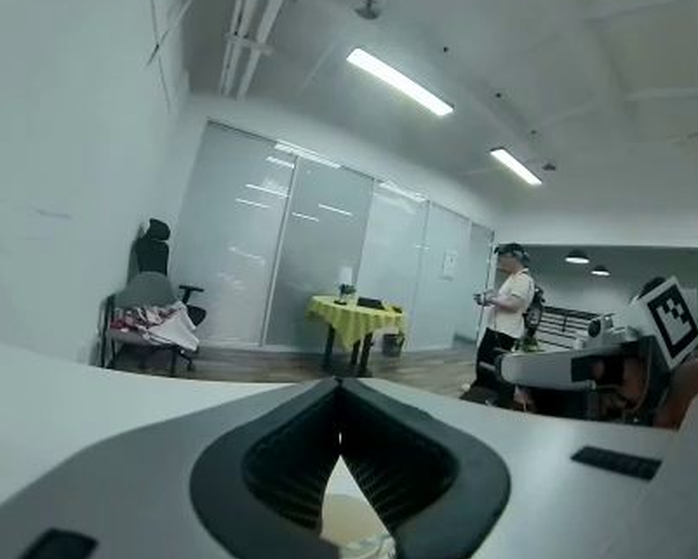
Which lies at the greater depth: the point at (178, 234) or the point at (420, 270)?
the point at (420, 270)

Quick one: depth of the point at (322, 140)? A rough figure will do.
roughly 2.9 metres

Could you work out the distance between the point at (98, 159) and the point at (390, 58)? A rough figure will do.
roughly 2.9 metres

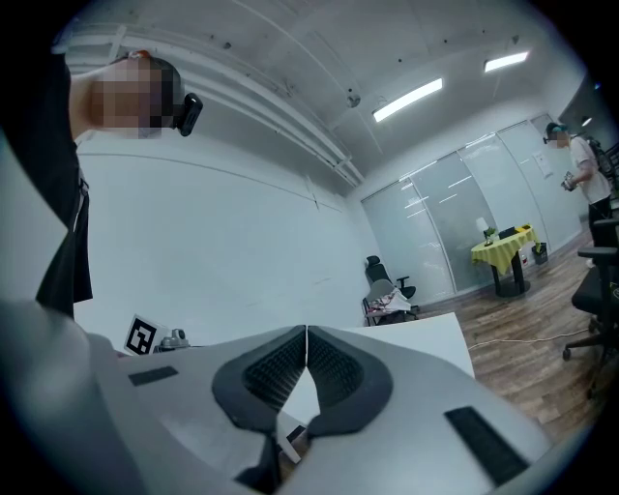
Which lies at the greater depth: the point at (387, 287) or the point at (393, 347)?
the point at (387, 287)

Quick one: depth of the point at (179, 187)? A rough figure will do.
roughly 0.7 metres

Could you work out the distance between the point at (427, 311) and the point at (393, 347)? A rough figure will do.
roughly 2.7 metres

